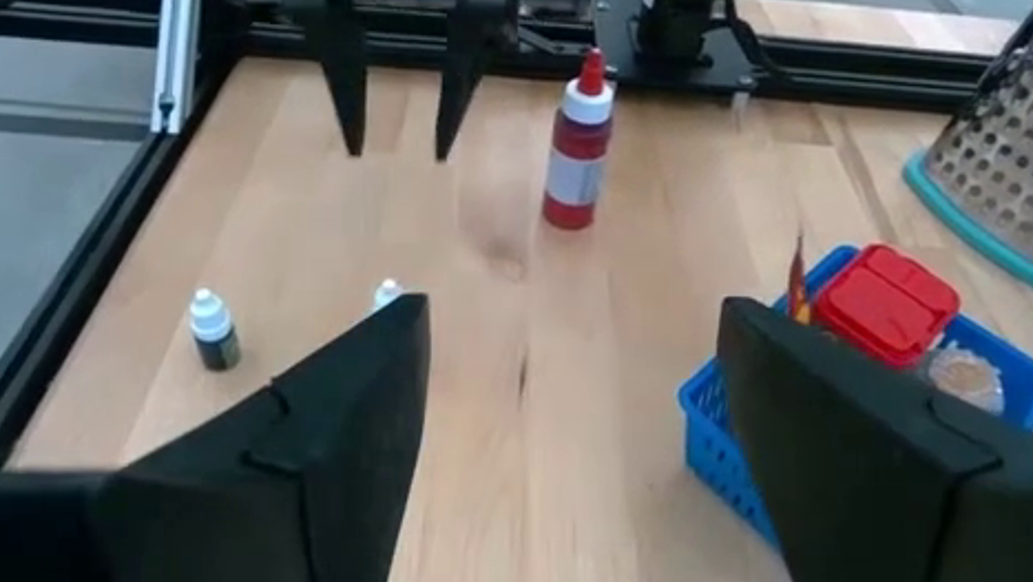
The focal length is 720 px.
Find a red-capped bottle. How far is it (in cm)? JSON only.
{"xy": [585, 113], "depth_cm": 40.7}
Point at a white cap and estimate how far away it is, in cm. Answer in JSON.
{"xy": [211, 319], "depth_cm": 34.3}
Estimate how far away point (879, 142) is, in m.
0.563
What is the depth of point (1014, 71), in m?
0.451
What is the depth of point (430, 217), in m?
0.461
